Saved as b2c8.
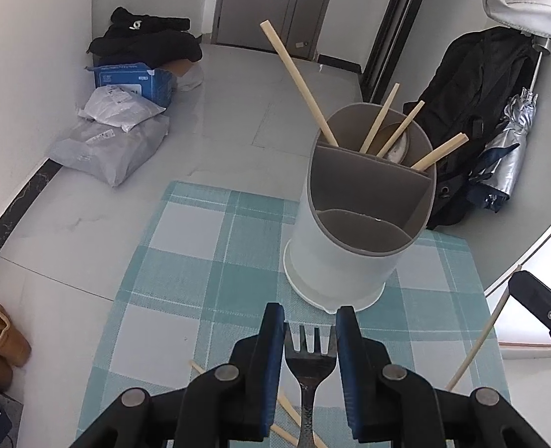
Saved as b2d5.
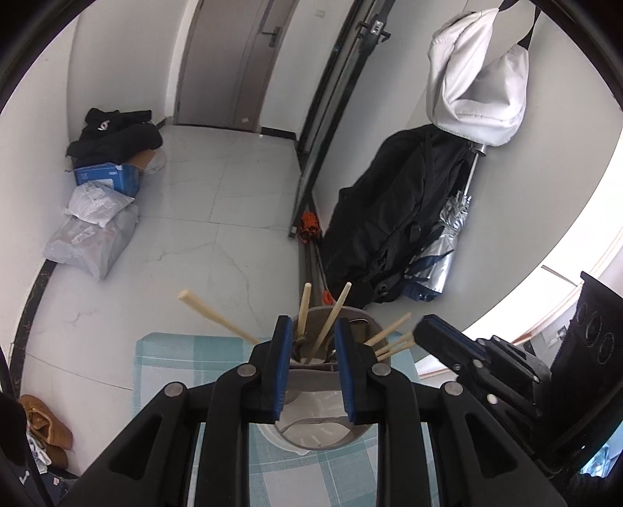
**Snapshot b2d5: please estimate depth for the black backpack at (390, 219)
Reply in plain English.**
Around 398 millimetres.

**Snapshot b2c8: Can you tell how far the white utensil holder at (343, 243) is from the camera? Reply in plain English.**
It's roughly 231 millimetres from the lens.

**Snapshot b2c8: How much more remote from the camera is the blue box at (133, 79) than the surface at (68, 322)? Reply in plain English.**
By about 436 millimetres.

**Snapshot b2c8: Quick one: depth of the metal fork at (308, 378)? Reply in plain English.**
Looks like 110 millimetres.

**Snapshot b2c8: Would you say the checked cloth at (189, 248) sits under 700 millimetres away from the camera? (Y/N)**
Y

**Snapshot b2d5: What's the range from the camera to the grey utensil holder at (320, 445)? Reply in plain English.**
The grey utensil holder at (320, 445) sits about 174 millimetres away.

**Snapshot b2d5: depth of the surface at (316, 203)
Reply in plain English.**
It's about 1260 millimetres away.

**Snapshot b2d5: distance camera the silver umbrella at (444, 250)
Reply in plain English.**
The camera is 378 millimetres from the silver umbrella at (444, 250).

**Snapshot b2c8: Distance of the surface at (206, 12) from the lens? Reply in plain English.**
It's roughly 1983 millimetres from the lens.

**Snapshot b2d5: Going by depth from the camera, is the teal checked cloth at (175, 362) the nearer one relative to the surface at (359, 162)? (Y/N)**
Y

